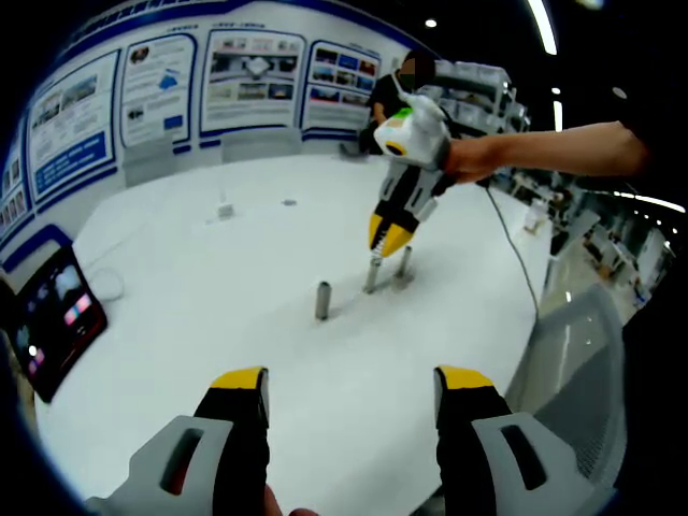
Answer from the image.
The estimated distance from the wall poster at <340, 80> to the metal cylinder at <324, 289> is 257.7 centimetres.
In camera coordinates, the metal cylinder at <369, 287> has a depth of 32.9 centimetres.
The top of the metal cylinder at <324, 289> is 5.4 centimetres above the tabletop.
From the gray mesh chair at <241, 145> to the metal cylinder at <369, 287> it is 96.0 centimetres.
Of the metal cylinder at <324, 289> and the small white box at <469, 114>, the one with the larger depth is the small white box.
